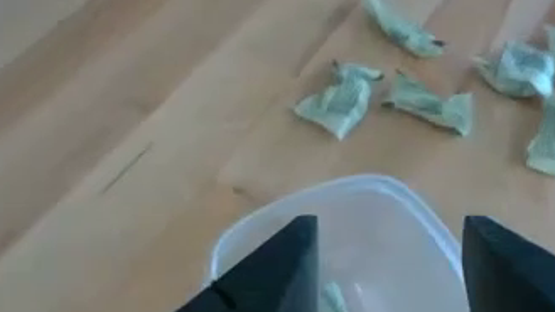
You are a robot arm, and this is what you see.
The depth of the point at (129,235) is 23.8 centimetres.
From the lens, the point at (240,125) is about 27.7 centimetres away.
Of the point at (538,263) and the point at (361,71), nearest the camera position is the point at (538,263).
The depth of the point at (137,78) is 28.8 centimetres.
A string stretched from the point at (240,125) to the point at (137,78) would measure 5.8 centimetres.
